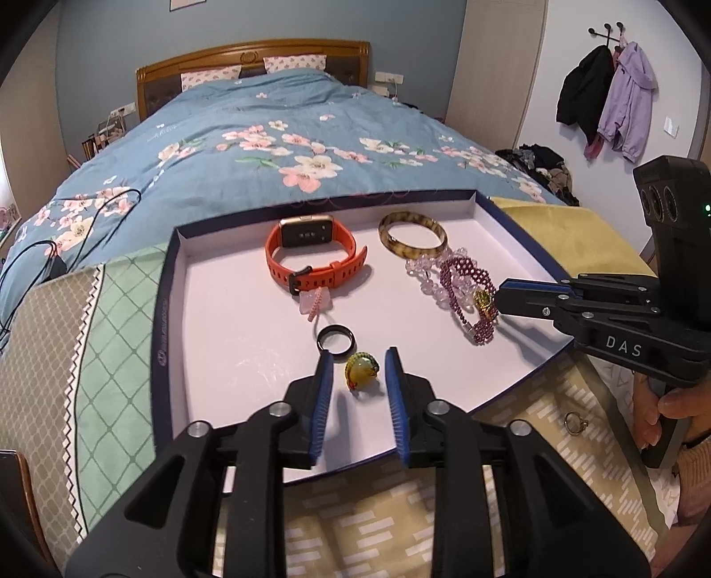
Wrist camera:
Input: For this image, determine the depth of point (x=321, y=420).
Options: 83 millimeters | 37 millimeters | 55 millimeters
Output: 83 millimeters
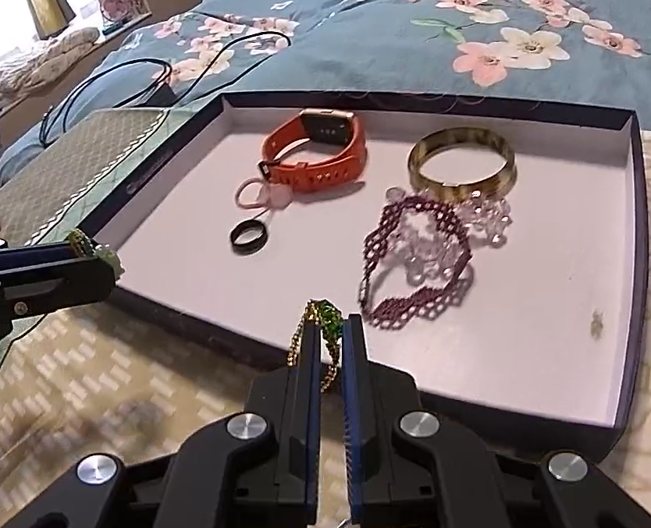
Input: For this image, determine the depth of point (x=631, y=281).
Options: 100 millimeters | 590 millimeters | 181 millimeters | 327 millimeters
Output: 181 millimeters
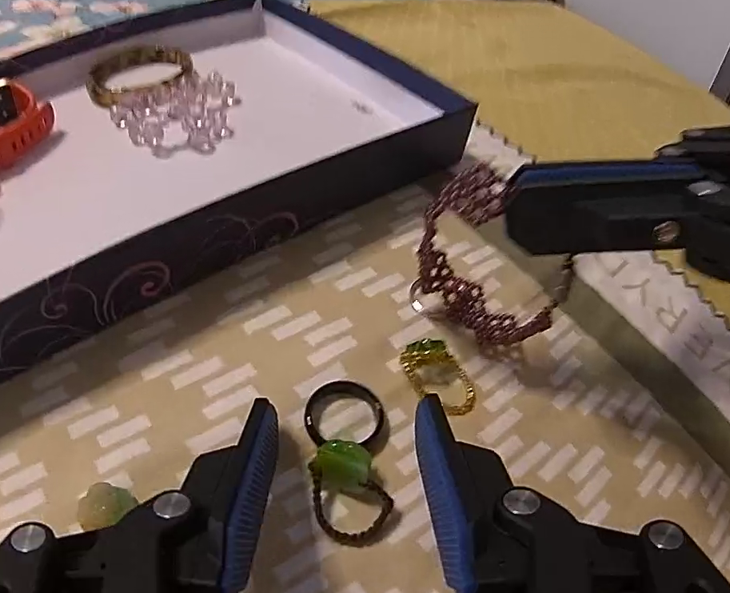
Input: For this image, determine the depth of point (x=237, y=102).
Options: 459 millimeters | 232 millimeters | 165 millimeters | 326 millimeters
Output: 232 millimeters
